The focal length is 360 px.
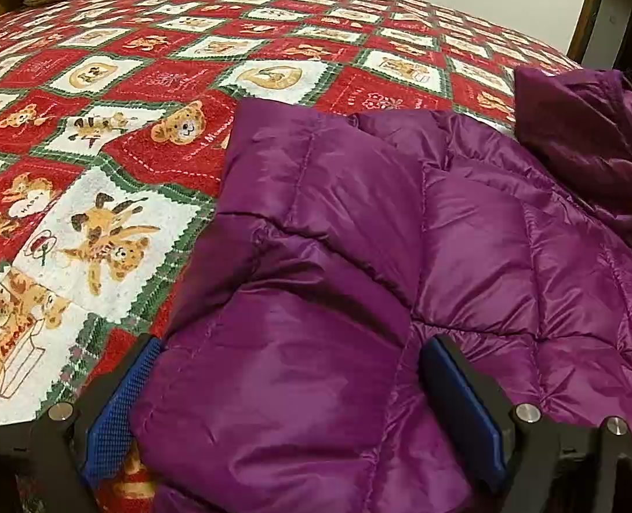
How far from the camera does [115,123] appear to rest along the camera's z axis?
21.5 centimetres

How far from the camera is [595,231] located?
0.170 m

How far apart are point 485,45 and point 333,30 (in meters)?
0.345

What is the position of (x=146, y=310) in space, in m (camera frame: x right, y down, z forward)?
(-0.063, 0.021, 0.123)

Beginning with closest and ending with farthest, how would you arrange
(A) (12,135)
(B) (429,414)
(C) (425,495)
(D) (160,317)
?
1. (C) (425,495)
2. (B) (429,414)
3. (D) (160,317)
4. (A) (12,135)

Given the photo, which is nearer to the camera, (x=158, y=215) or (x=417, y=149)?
(x=158, y=215)

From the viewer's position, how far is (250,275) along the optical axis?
0.102 meters

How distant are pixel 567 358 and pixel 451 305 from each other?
0.059 meters

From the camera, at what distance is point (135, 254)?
5.45 inches

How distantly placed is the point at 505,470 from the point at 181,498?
75 millimetres

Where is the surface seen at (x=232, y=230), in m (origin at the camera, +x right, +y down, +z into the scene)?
(-0.026, -0.008, 0.107)

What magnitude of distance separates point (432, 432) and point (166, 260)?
0.118 metres

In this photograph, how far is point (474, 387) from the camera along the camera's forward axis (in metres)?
0.081

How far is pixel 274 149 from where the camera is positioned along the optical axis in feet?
0.436

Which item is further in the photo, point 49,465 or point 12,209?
point 12,209

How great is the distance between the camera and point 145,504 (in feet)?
0.254

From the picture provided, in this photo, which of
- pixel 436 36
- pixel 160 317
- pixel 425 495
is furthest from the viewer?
pixel 436 36

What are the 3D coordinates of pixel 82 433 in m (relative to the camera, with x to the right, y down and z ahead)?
(-0.050, 0.040, 0.059)

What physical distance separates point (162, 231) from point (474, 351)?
0.447ft

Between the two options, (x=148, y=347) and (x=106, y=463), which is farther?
(x=148, y=347)

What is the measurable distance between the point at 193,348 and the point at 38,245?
103 mm

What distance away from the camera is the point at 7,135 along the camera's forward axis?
0.650 ft

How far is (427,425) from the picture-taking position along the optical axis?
8.8 centimetres
